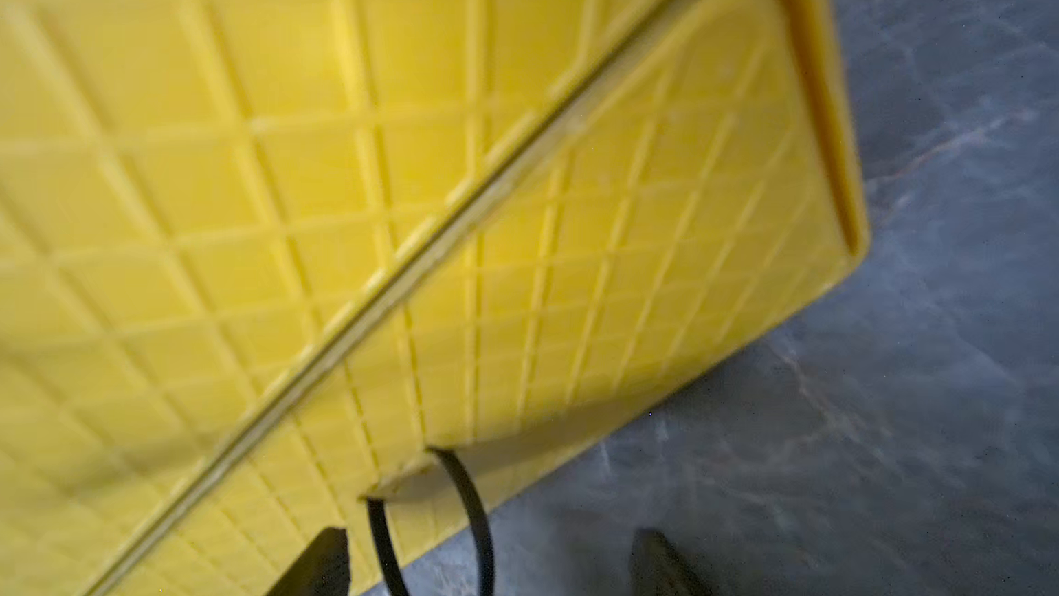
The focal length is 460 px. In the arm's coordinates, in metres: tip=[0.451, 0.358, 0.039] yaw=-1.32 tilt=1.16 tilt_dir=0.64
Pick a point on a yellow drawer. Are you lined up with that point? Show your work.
Yellow drawer: at (611, 271)
Spot straight below the gripper: (558, 554)
Error right in the picture ≈ 0.045 m
Error up in the picture ≈ 0.032 m
Picture right, in the arm's axes = (cos(yaw), sin(yaw)) = (cos(-1.32), sin(-1.32)) = (0.248, -0.969)
Picture up, in the arm's axes = (-sin(yaw), cos(yaw)) = (0.969, 0.248)
Move = error right × picture right + error up × picture up = 0.045 × (0.248, -0.969) + 0.032 × (0.969, 0.248) = (0.042, -0.036) m
Target = tip + move = (0.451, 0.358) + (0.042, -0.036) = (0.493, 0.322) m
Length of the move = √(0.042² + (-0.036)²) = 0.055 m
Lined up (within 0.02 m)? 0.055 ≥ 0.02, so no
